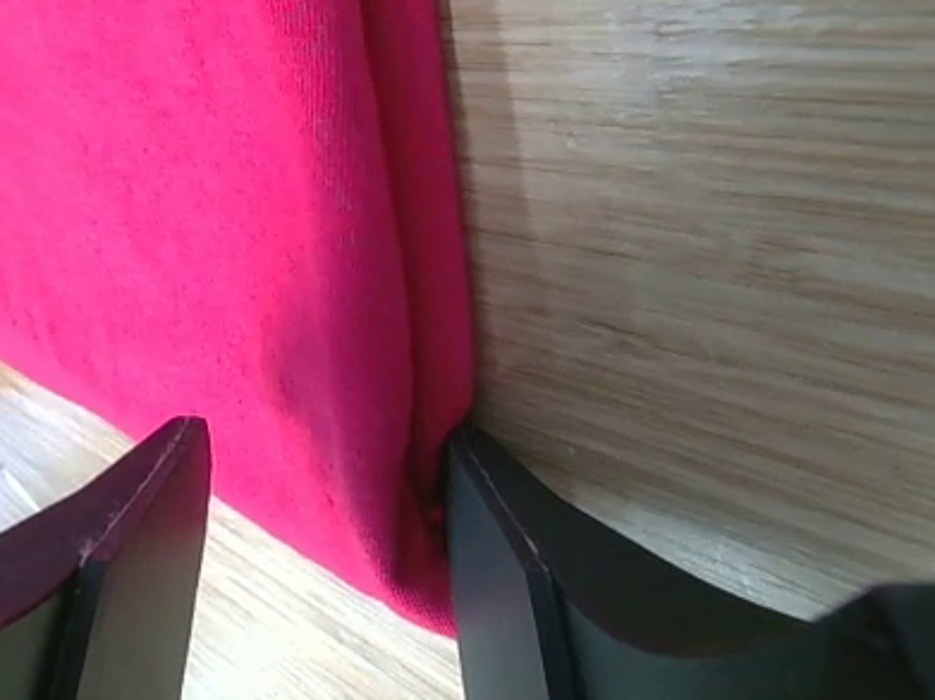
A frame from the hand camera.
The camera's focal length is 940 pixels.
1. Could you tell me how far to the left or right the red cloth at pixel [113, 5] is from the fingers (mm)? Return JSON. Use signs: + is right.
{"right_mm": -32}
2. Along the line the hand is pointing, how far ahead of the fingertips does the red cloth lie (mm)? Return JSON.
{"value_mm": 49}
